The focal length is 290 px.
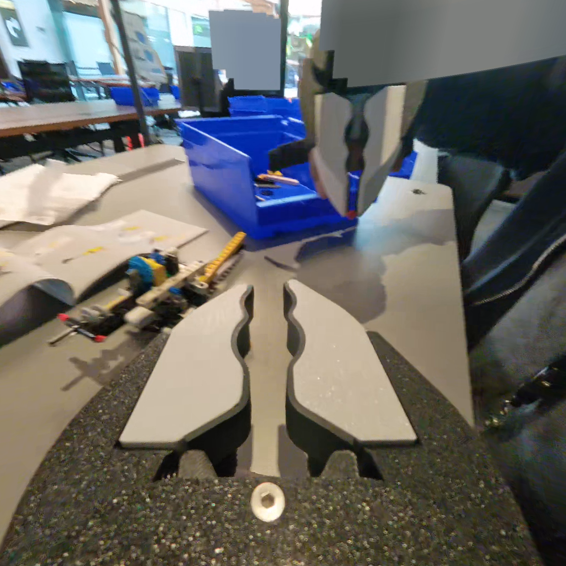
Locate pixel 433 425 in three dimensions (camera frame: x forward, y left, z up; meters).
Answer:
(0.065, -0.035, -0.033)

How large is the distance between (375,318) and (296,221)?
0.18 m

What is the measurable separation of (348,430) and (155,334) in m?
0.21

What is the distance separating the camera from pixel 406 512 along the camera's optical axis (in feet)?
0.15

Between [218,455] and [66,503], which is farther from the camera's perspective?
[218,455]

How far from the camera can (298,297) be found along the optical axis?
11.2 centimetres

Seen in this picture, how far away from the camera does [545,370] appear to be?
0.18 metres

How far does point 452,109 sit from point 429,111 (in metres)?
0.02

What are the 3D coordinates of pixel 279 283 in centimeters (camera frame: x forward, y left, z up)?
(30.7, 0.4, -0.1)

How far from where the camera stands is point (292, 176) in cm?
59.7

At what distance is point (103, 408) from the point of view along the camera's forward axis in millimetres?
66

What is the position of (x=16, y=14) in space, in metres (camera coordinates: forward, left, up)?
(5.065, 4.546, 4.530)

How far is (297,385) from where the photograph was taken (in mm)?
74

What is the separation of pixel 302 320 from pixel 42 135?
6.936 feet

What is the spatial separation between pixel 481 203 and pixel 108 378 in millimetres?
1157

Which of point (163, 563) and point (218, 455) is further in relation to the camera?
point (218, 455)

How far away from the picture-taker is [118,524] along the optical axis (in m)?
0.04

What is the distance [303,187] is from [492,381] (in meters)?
0.46

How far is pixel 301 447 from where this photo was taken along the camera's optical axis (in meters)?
0.07

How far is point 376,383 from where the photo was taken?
0.249ft
